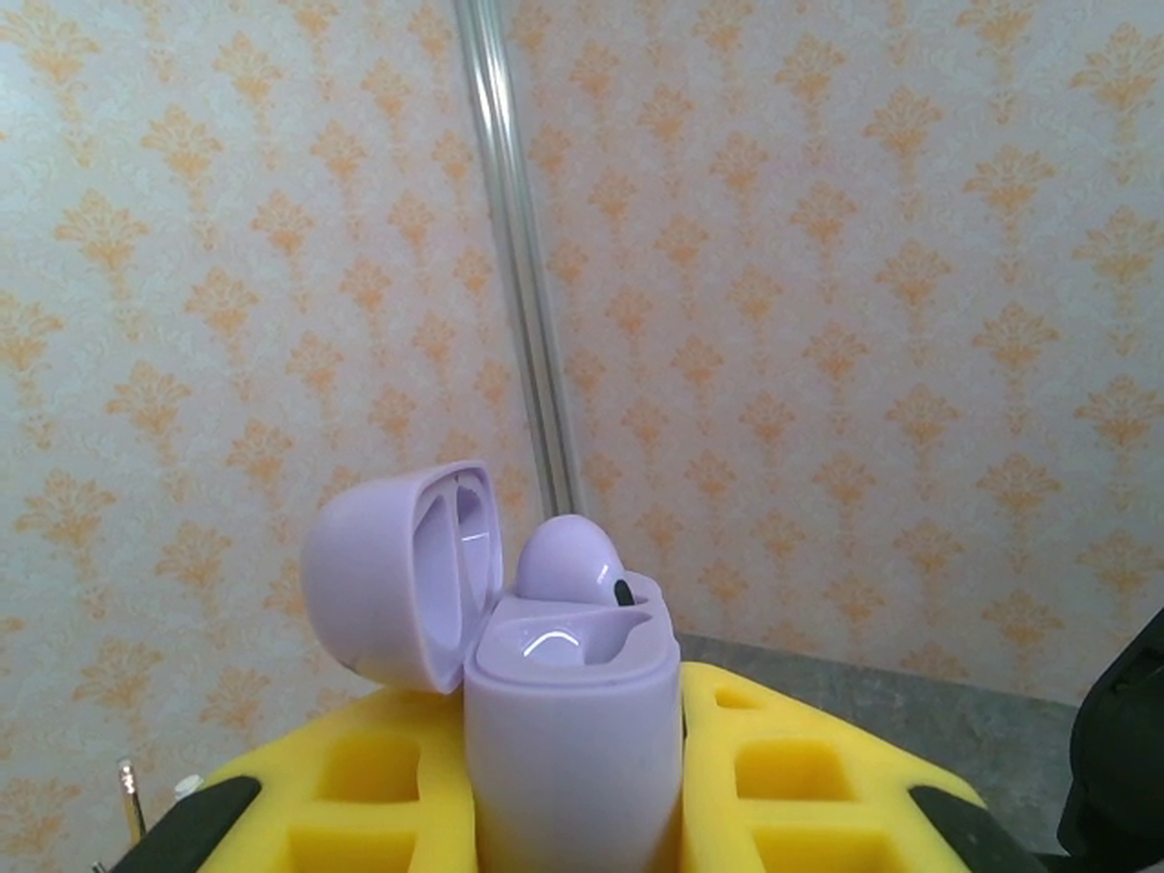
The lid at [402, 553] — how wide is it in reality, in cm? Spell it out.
Two centimetres
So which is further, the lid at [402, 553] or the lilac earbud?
The lilac earbud
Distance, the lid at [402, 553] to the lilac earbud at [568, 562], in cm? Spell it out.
Three centimetres
